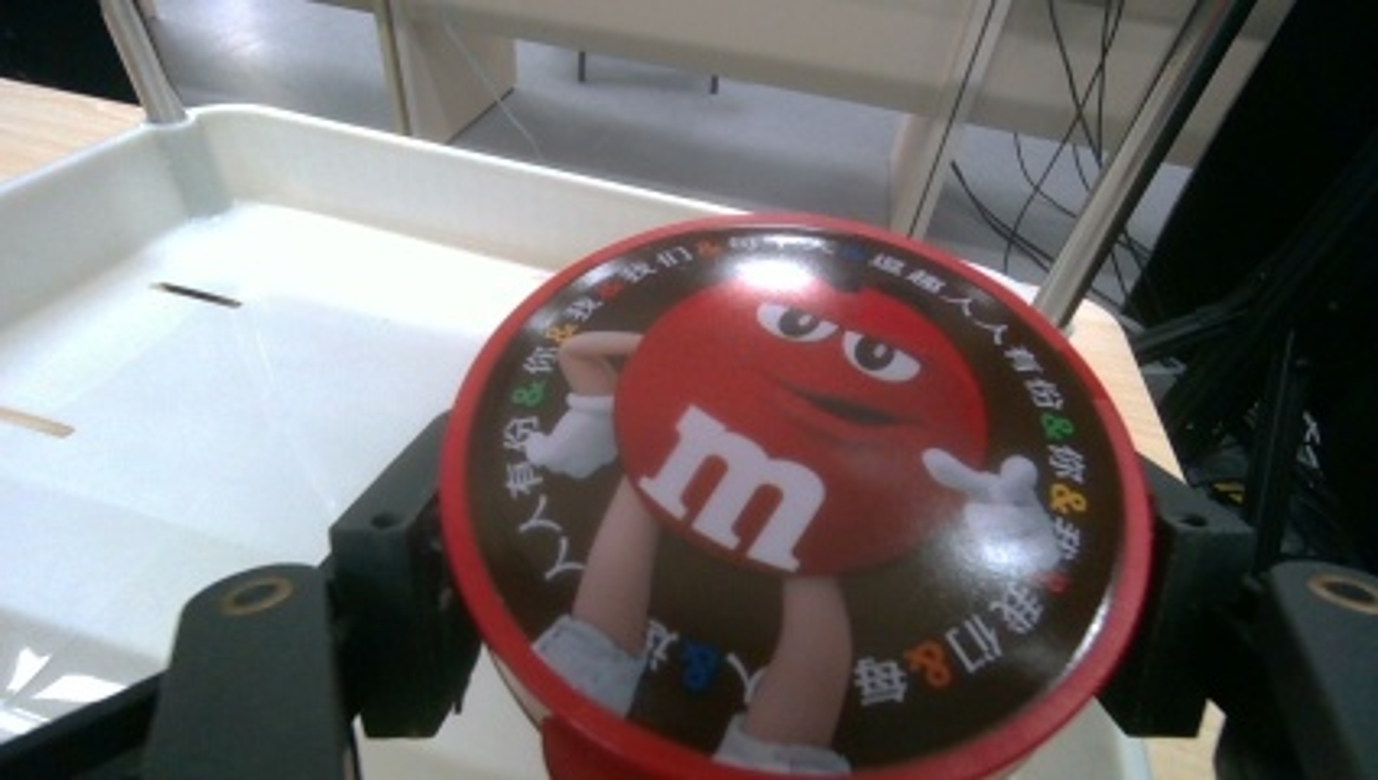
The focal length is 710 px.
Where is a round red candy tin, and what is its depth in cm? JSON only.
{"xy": [797, 495], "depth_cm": 7.0}
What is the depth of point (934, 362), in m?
0.081
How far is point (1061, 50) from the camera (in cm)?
121.8
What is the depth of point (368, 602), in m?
0.069
